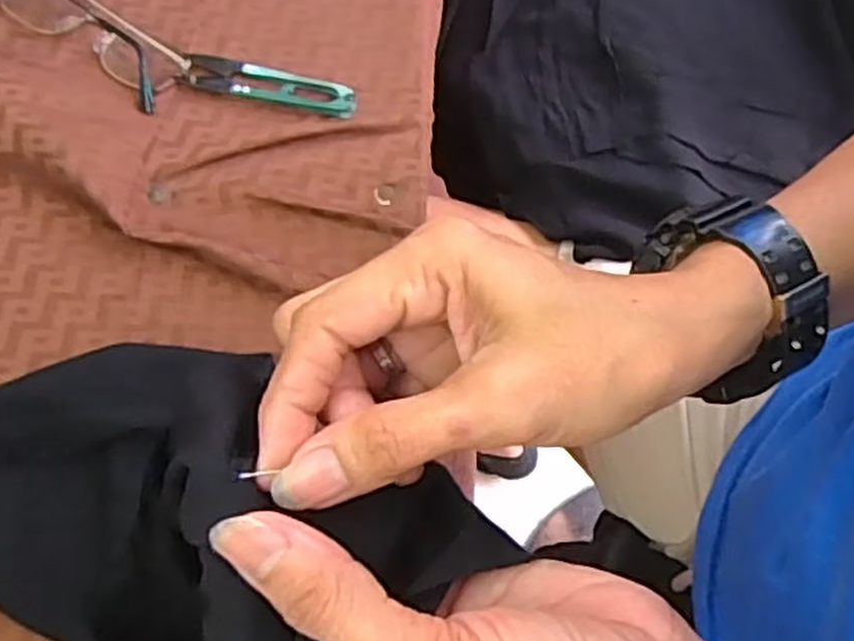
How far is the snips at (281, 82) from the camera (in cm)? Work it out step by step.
Edge pixels: (186, 69), (357, 104)
Real span: about 10.0 cm
Apparent span = sqrt((357 - 186)^2 + (104 - 69)^2) = 175 px
Focal length: about 800 px
Distance = focal length * real span / apparent span = 800 * 10.0 / 175 = 45.7 cm
